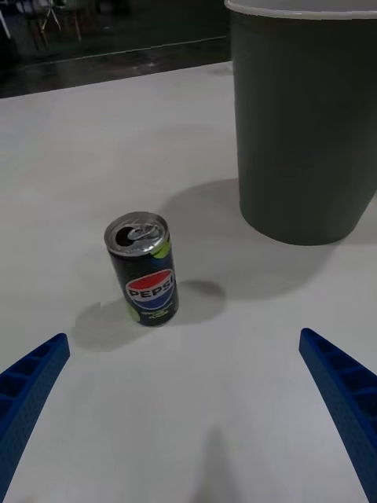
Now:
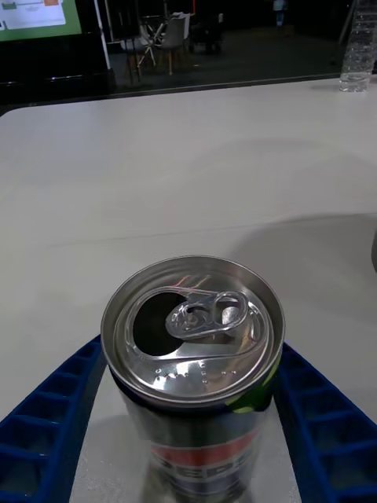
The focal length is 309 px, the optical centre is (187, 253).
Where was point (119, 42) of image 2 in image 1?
[15, 4]
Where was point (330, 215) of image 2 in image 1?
[216, 181]
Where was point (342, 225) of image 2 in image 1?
[223, 186]
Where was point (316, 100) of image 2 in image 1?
[212, 85]
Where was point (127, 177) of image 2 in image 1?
[73, 168]
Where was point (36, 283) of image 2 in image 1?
[32, 251]
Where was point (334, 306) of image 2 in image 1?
[215, 234]
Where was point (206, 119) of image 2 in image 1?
[126, 110]
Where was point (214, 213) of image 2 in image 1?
[142, 189]
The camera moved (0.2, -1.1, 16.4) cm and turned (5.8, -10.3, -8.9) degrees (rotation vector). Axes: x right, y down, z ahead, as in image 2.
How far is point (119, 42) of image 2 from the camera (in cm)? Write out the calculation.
Same point in image 1: (15, 4)
Lens distortion: small
Corrected for the turn = (15, 4) rotated by (-5.8, 10.3, 8.9) degrees = (123, 49)
Disparity in y = 49 - 42 = 7 px, too small to triangulate
Depth: about 397.1 cm
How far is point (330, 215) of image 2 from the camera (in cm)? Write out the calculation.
Same point in image 1: (216, 181)
Lens distortion: small
Corrected for the turn = (216, 181) rotated by (-5.8, 10.3, 8.9) degrees = (281, 221)
Disparity in x = 281 - 330 = -49 px
Pixels from centre = 281 - 187 = 94 px
Depth = (focal length * move right - pixels from centre * move ahead) / disparity = (309 * 0.2 - 94 * 16.4) / (-49) = (61.8 - 1541.6) / (-49) = -1479.8 / (-49) = 30.2 cm
